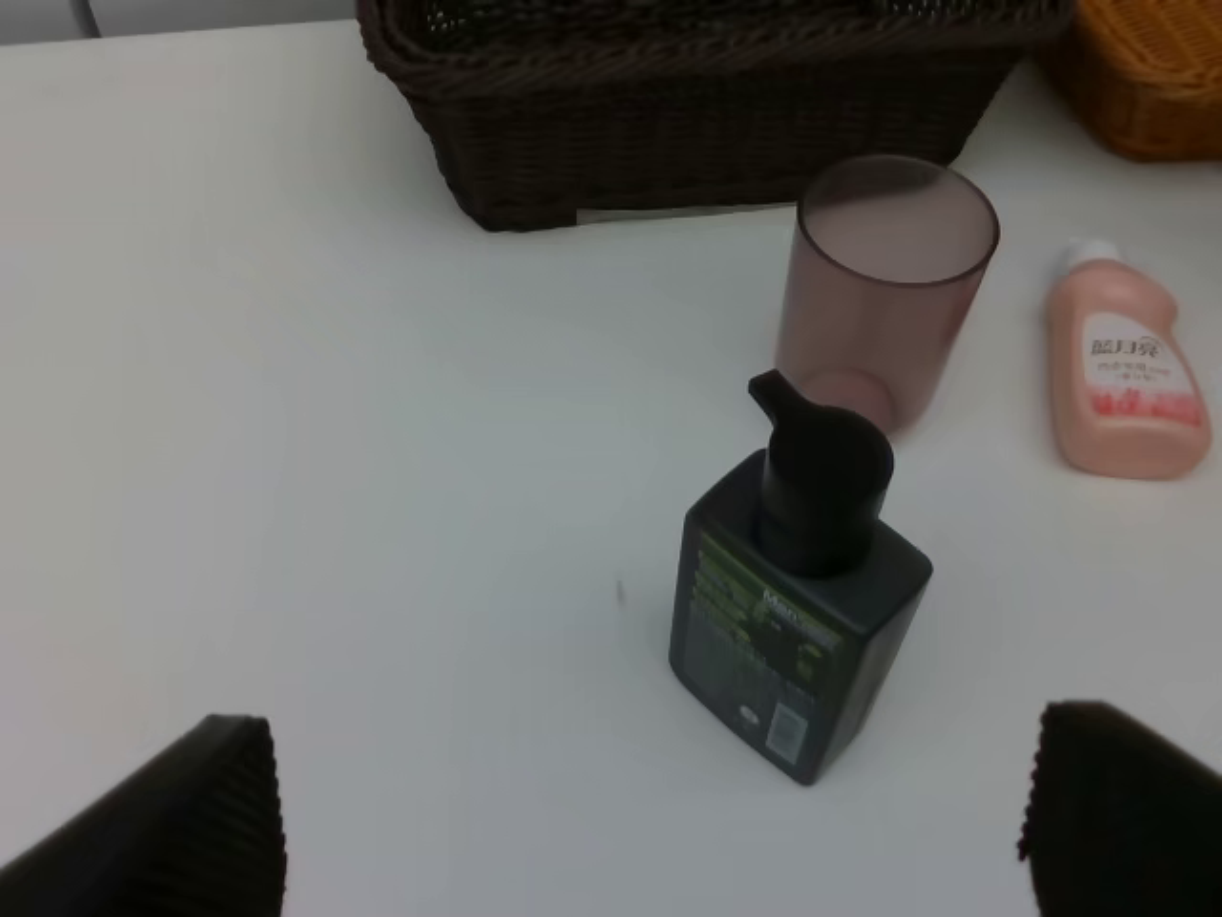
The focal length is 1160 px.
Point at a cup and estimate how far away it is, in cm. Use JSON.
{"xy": [892, 287], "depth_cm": 40.6}
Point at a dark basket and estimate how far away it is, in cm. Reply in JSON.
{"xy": [707, 98], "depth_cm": 50.4}
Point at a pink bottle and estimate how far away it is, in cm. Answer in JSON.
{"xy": [1127, 365], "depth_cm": 47.0}
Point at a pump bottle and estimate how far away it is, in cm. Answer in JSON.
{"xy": [797, 595], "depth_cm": 31.7}
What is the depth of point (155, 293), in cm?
53.9
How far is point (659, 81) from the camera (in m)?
0.490
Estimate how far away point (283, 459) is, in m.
0.482
